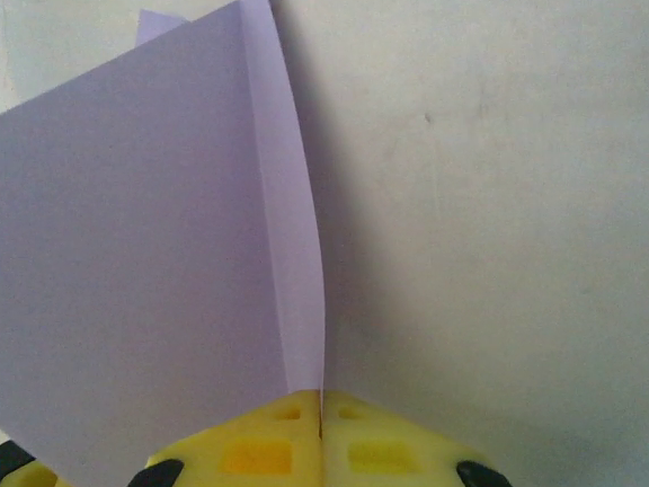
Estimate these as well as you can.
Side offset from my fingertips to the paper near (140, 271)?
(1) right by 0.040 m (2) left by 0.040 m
2
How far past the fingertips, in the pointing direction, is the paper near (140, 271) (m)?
0.016 m
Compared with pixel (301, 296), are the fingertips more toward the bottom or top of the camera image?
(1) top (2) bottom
2
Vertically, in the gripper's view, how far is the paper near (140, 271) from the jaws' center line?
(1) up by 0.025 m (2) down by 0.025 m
1
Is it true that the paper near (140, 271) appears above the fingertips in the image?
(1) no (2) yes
2
